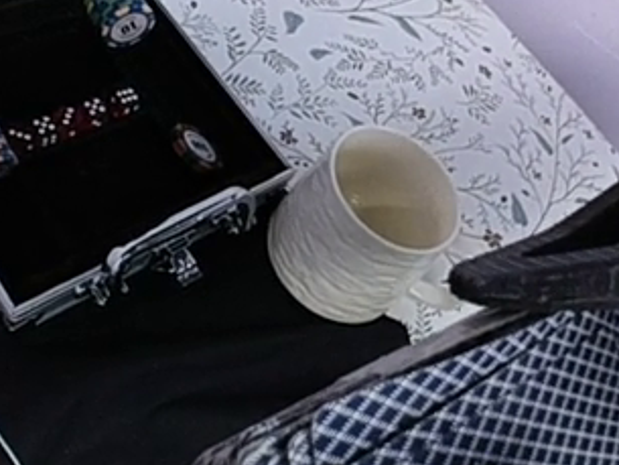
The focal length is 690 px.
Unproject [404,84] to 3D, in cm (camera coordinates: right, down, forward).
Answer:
(8.3, -13.0, 59.2)

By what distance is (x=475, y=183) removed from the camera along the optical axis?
0.56m

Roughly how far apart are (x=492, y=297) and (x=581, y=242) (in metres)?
0.04

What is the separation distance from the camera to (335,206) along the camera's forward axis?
1.228 feet

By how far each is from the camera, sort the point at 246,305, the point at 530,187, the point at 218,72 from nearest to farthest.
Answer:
1. the point at 246,305
2. the point at 218,72
3. the point at 530,187

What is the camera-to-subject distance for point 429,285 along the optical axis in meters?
0.48

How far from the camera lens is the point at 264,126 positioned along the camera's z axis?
49.5 cm

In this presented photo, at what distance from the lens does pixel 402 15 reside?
64.9 centimetres

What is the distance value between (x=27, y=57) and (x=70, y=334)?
0.621 ft

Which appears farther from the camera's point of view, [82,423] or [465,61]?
[465,61]

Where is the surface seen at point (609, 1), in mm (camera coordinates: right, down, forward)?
(334, -259, 694)

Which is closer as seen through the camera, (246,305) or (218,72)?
(246,305)

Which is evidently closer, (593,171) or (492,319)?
(492,319)

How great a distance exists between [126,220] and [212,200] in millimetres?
55

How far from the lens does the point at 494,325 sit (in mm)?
116

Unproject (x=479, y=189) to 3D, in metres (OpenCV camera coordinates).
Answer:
(0.141, -0.035, 0.561)

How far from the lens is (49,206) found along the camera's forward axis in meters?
0.37

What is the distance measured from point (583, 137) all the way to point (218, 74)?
0.40 meters

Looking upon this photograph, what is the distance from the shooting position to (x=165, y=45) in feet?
1.52

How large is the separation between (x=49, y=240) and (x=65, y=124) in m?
0.08

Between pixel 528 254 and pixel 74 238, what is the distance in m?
0.30

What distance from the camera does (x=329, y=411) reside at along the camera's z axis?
94 millimetres

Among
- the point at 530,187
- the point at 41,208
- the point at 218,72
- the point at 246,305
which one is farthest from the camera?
the point at 530,187
